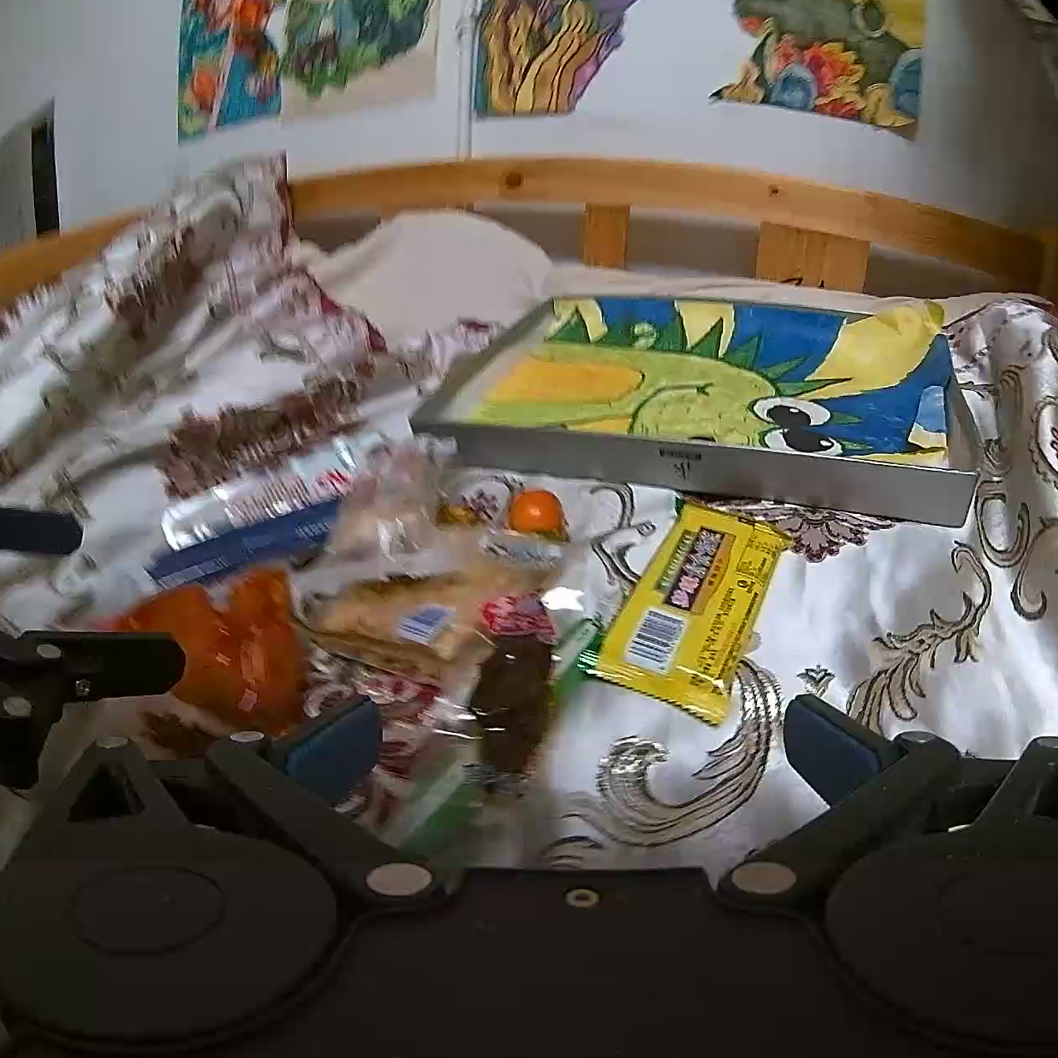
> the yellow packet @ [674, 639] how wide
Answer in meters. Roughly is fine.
0.05
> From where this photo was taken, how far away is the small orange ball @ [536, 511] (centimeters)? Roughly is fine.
32
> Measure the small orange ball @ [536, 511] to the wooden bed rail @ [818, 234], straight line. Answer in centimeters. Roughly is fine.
48
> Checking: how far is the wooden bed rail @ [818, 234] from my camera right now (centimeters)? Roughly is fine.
56
